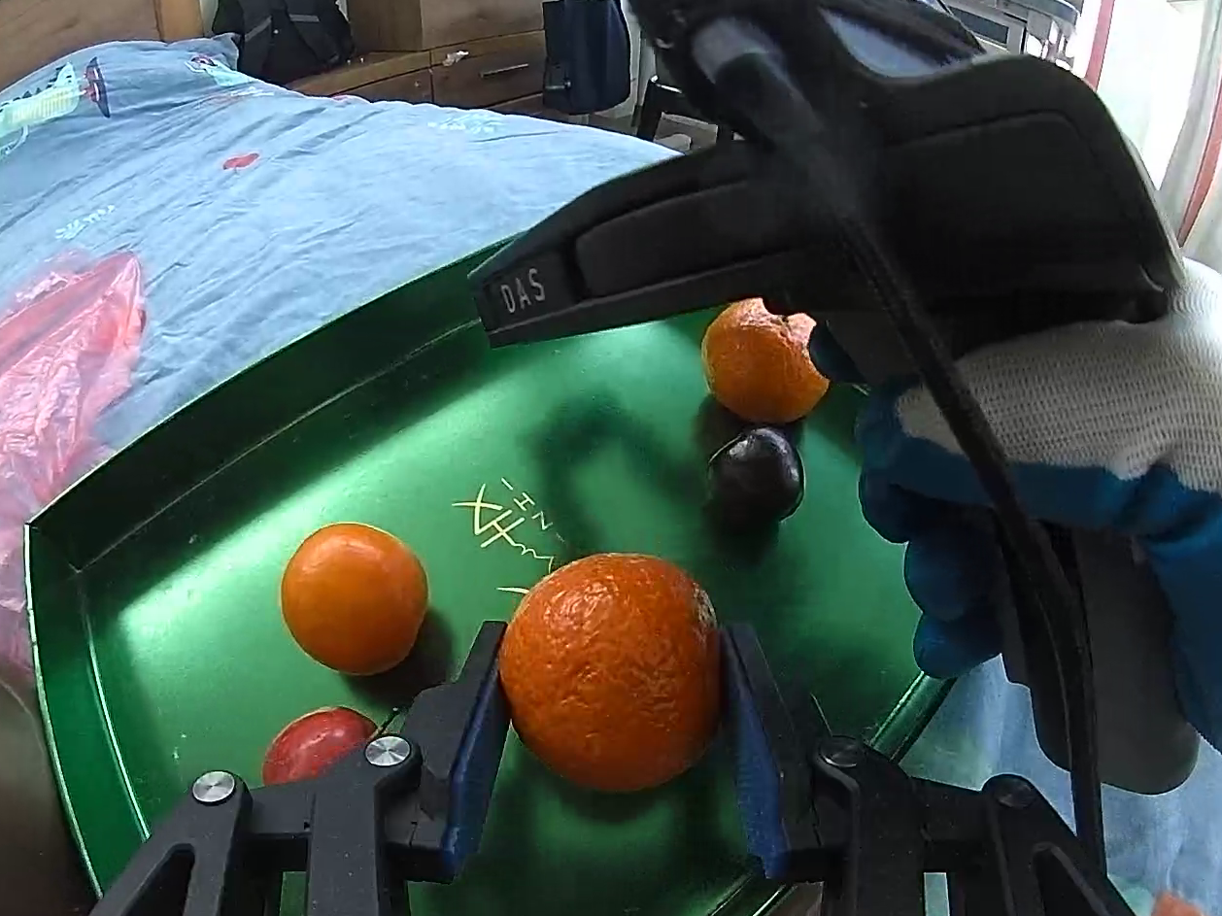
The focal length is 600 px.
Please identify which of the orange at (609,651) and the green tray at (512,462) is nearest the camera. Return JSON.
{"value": "orange"}

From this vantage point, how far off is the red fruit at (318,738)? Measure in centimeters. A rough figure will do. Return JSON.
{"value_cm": 11}

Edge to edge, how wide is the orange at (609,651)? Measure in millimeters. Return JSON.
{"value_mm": 39}

